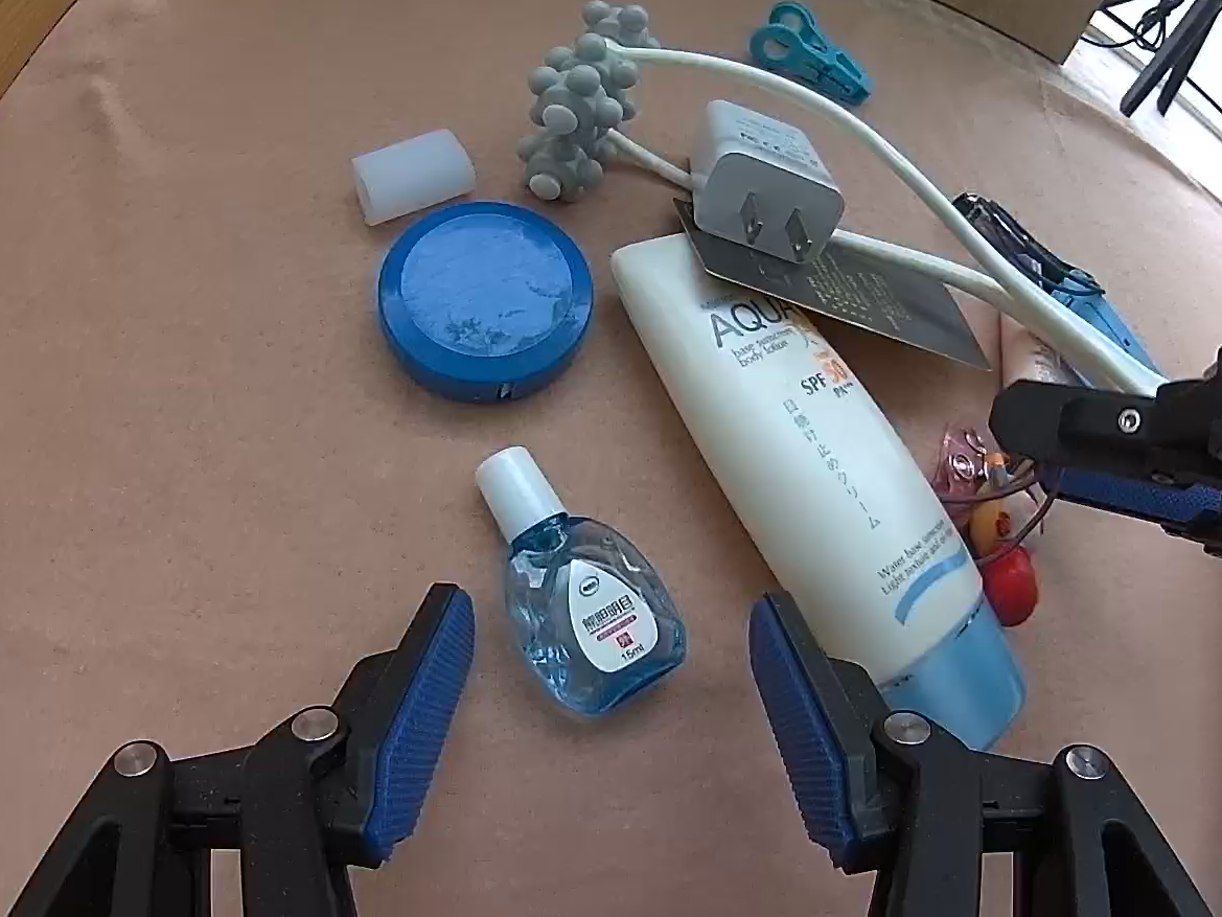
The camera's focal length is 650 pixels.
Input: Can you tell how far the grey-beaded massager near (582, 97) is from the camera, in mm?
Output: 132 mm
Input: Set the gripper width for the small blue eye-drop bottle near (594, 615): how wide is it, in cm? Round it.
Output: 3 cm
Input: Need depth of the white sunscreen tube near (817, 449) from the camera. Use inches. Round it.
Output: 5 in
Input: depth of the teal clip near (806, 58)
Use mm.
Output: 206 mm
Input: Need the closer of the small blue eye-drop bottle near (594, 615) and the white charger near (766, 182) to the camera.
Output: The small blue eye-drop bottle
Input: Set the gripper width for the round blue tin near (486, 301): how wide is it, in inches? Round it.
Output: 2 in
